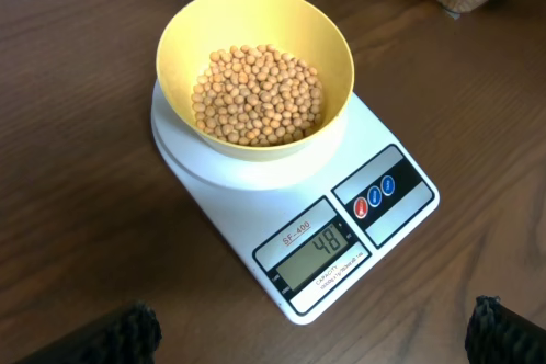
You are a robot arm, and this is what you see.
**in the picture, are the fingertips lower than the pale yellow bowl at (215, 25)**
Yes

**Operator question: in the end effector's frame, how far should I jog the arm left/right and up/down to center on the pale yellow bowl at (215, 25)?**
Left: 6.9 centimetres, up: 7.2 centimetres

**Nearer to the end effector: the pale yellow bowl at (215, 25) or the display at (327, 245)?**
The display

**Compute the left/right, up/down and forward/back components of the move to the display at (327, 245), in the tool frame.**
Right: 0.8 centimetres, down: 6.9 centimetres, forward: 14.3 centimetres

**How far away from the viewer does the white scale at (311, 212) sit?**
About 25.7 centimetres

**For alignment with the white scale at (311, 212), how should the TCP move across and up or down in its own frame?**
Left: 0.3 centimetres, down: 5.0 centimetres

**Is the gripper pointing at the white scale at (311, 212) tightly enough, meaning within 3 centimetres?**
No

